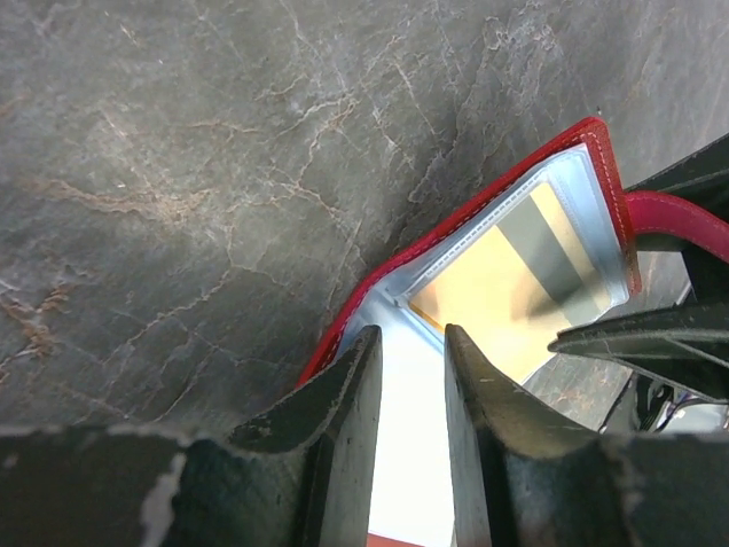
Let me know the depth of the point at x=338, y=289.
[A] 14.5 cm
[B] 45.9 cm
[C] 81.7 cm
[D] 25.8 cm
[A]

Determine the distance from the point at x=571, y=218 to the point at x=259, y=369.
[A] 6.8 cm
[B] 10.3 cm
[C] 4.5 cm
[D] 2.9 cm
[B]

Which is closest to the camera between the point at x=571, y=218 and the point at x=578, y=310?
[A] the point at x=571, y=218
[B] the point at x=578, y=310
[A]

